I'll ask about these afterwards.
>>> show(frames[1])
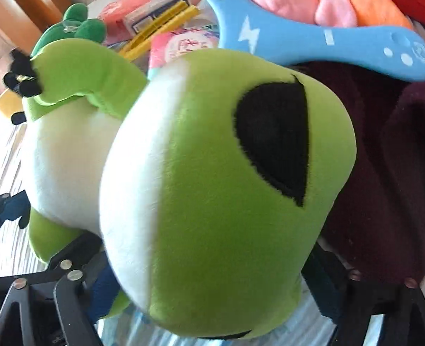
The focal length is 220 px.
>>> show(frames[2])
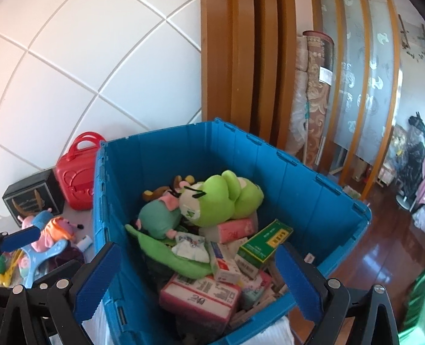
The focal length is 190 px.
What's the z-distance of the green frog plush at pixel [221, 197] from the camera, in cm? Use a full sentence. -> The green frog plush at pixel [221, 197] appears at a camera distance of 36.4 centimeters.
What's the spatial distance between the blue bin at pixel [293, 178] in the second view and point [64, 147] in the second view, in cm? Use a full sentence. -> The distance from the blue bin at pixel [293, 178] in the second view to point [64, 147] in the second view is 83.1 centimeters.
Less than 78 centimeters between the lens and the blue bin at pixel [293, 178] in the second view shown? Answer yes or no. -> yes
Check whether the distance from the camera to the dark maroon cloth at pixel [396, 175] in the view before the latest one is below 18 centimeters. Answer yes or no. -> yes
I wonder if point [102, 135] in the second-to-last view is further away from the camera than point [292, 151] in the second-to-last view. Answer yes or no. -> yes
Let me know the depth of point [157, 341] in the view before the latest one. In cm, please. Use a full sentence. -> Looking through the camera, point [157, 341] in the view before the latest one is about 13.4 centimeters away.
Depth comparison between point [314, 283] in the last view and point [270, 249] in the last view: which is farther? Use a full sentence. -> Comparing how far point [314, 283] in the last view and point [270, 249] in the last view are from the camera, the farther is point [270, 249] in the last view.
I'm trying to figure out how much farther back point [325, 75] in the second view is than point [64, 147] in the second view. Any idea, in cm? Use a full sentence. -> From the camera, point [325, 75] in the second view is more distant than point [64, 147] in the second view by 23.7 centimeters.
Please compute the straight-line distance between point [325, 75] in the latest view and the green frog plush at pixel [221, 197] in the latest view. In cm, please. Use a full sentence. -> The Euclidean distance from point [325, 75] in the latest view to the green frog plush at pixel [221, 197] in the latest view measures 101.5 centimeters.
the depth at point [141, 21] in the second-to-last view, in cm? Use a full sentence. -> From where the picture was taken, point [141, 21] in the second-to-last view is about 21.0 centimeters away.
